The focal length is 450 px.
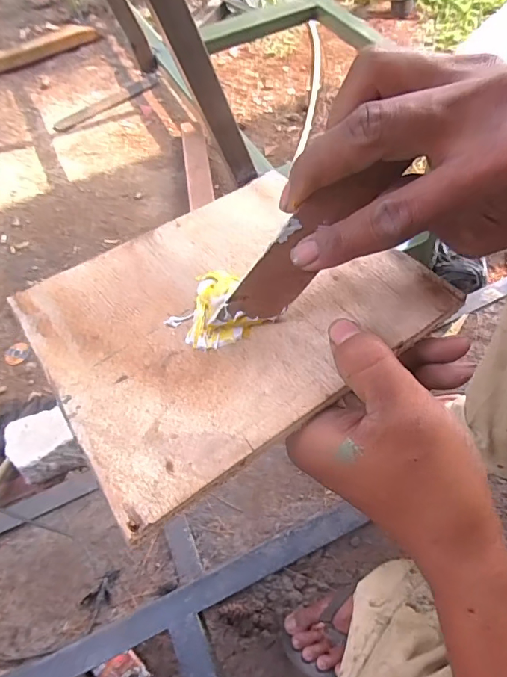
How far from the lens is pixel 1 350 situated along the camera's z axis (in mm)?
1090

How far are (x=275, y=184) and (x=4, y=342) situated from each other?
1.007 metres

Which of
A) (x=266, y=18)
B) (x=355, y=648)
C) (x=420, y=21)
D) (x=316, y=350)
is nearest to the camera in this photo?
(x=316, y=350)

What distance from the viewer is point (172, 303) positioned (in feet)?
0.794

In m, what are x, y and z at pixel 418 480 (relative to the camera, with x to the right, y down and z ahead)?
(0.070, 0.060, 0.180)

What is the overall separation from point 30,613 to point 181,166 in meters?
1.141

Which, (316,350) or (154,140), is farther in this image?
(154,140)

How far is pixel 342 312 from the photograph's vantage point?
8.92 inches

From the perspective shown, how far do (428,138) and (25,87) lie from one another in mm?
1939

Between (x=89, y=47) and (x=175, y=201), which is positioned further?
(x=89, y=47)

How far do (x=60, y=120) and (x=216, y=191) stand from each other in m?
0.639

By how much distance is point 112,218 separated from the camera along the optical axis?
1.283m

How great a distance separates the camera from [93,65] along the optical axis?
177.2cm

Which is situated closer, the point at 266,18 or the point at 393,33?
the point at 266,18

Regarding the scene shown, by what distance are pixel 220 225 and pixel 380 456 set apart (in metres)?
0.169

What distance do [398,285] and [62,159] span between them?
147.5cm

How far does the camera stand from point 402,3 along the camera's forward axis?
1665mm

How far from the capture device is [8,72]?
1.788 meters

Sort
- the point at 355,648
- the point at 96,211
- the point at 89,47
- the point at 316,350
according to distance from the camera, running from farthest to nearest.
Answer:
the point at 89,47 > the point at 96,211 > the point at 355,648 > the point at 316,350

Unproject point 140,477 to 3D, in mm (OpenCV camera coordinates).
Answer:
(-45, 56, 181)

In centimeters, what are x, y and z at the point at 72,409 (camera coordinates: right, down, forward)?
(-8.0, 3.2, 20.5)

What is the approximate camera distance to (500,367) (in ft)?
1.703

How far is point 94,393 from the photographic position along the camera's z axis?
0.209 meters
